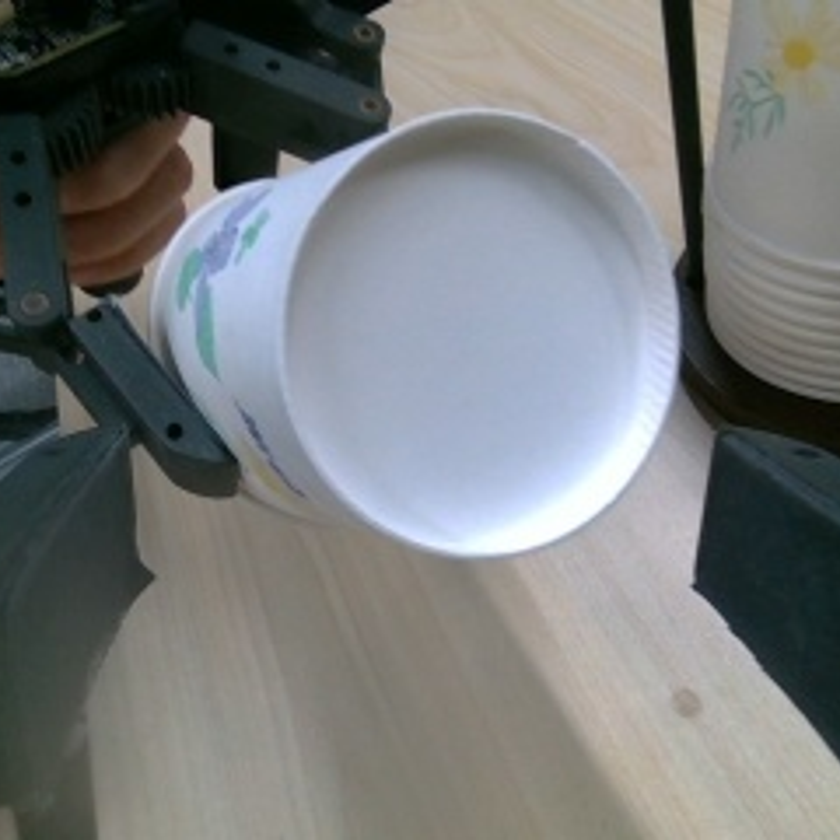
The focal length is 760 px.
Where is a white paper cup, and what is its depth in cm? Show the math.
Position in the image: (414, 316)
Endpoints: (356, 147), (507, 554)
Apparent span = √((507 - 356)² + (554 - 147)²) = 434 px
Real span ≈ 5.0 cm
Depth = focal length · real span / apparent span = 760 · 5.0 / 434 = 8.8 cm
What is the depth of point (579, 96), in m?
0.322
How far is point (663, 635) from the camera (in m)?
0.182
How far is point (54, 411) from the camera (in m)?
1.365
